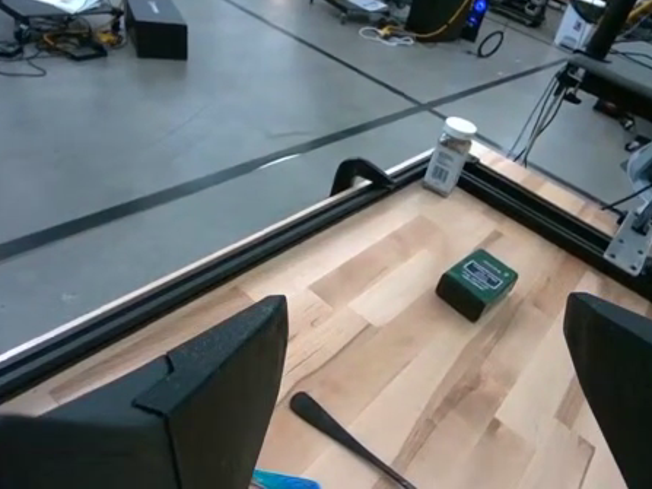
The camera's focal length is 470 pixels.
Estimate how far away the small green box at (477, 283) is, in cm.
49.5
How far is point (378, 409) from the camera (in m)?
0.399
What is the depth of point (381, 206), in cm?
64.1
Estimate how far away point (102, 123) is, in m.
2.178
